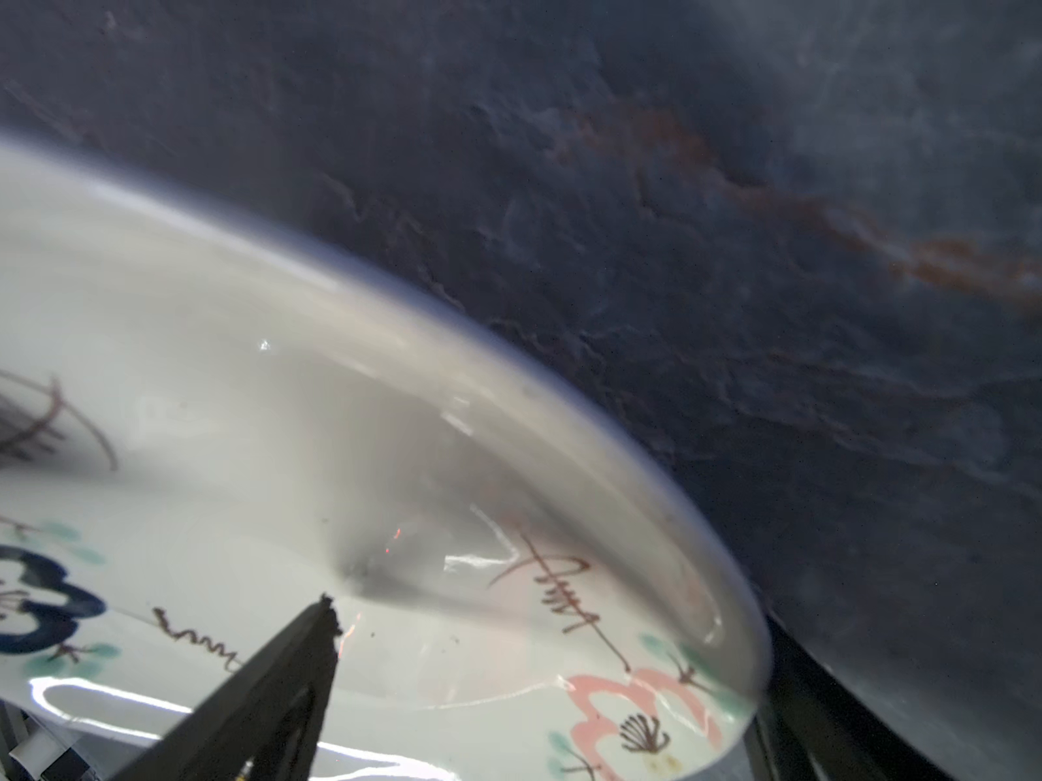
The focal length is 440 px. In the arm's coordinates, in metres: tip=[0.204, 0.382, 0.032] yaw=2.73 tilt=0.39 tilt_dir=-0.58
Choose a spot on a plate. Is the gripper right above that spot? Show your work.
Plate: at (528, 662)
Where the gripper would land: (552, 563)
Error right in the image ~ -0.006 m
Error up in the image ~ -0.036 m
Image right, in the arm's axes = (cos(yaw), sin(yaw)) = (cos(2.73), sin(2.73)) = (-0.916, 0.400)
Image up, in the arm's axes = (-sin(yaw), cos(yaw)) = (-0.400, -0.916)
Move = error right * image right + error up * image up = -0.006 * (-0.916, 0.400) + (-0.036) * (-0.400, -0.916) = (0.020, 0.031) m
Goal = tip + move = (0.204, 0.382) + (0.020, 0.031) = (0.224, 0.413) m
Length of the move = sqrt(0.020**2 + 0.031**2) = 0.037 m
Lined up (within 0.02 m)? 0.037 >= 0.02, so no
